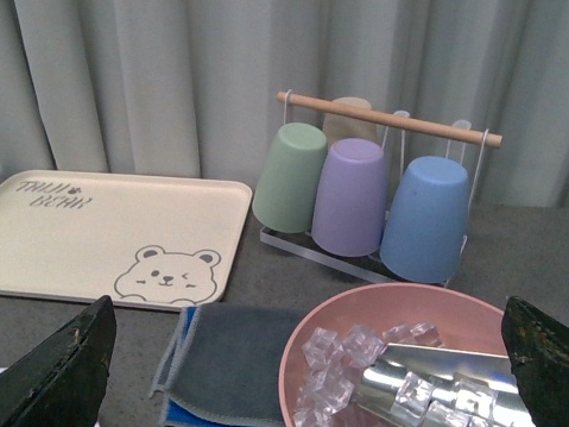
<question>displacement to the pink bowl at pixel (467, 322), fingertip origin, gripper axes
Use a full sentence.</question>
<answer>In the tool frame, the pink bowl at pixel (467, 322) is offset from the fingertips by 0.155 m to the right, 0.199 m down and 0.200 m forward.</answer>
